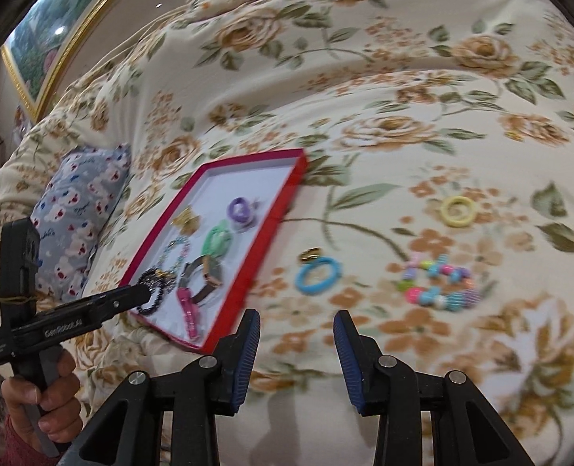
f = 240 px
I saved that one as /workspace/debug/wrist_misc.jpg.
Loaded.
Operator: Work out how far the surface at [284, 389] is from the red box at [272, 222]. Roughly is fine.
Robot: 7 inches
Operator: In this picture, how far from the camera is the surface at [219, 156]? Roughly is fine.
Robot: 21 inches
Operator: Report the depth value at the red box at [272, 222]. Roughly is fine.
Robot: 11 inches
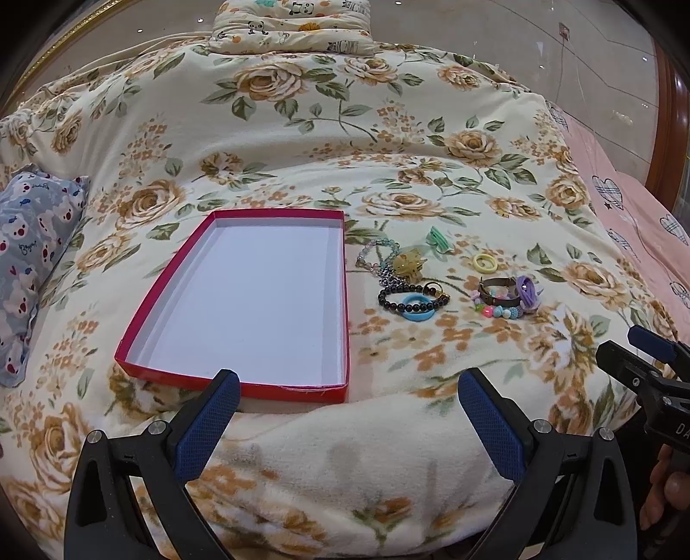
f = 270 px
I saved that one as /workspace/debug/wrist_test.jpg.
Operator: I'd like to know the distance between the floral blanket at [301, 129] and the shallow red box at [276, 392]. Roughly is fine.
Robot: 23 inches
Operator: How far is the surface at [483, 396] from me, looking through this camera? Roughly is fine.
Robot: 3 inches
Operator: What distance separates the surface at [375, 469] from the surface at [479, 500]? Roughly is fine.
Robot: 3 inches
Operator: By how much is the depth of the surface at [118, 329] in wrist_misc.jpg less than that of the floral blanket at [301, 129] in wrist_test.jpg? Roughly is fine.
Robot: 9 inches
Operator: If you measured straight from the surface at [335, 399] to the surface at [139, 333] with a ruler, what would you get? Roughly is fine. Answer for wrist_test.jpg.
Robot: 8 inches
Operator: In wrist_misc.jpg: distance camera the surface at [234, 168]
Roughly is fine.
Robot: 16 inches
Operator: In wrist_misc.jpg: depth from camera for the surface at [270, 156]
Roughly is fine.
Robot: 14 inches
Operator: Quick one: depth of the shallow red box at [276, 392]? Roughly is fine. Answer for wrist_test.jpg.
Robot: 7 inches
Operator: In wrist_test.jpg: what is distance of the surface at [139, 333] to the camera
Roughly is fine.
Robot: 8 inches
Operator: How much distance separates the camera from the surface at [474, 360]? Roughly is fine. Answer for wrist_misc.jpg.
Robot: 4 inches
